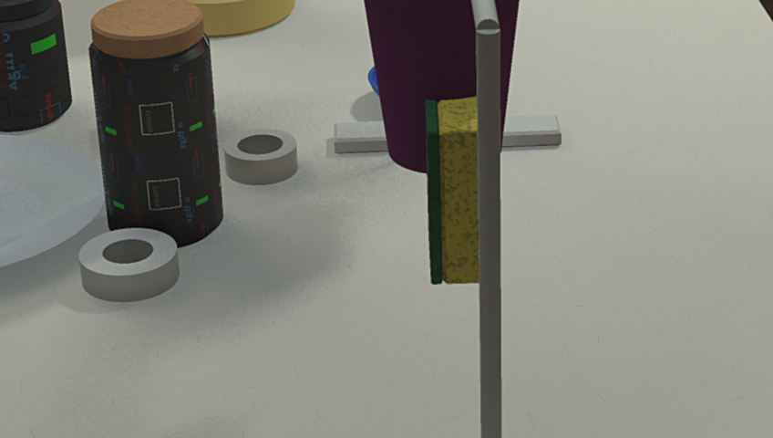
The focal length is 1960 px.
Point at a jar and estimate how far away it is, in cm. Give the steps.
Pixel: (156, 119)
Endpoints: (97, 128), (215, 118)
Apparent size = √((215 - 97)² + (128 - 118)²) = 118 px
Physical size ≈ 7.5 cm
Depth = focal length · physical size / apparent size = 1960 · 7.5 / 118 = 124.6 cm
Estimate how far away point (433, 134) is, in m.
0.947
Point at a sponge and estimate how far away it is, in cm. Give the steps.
Pixel: (452, 191)
Endpoints: (451, 100), (454, 283)
Apparent size = √((454 - 451)² + (283 - 100)²) = 183 px
Physical size ≈ 9.2 cm
Depth = focal length · physical size / apparent size = 1960 · 9.2 / 183 = 98.5 cm
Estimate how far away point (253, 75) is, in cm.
151.0
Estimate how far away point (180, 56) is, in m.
1.207
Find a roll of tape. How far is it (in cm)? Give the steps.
Pixel: (128, 265)
Endpoints: (80, 270), (177, 259)
Apparent size = √((177 - 80)² + (270 - 259)²) = 98 px
Physical size ≈ 6.0 cm
Depth = focal length · physical size / apparent size = 1960 · 6.0 / 98 = 120.0 cm
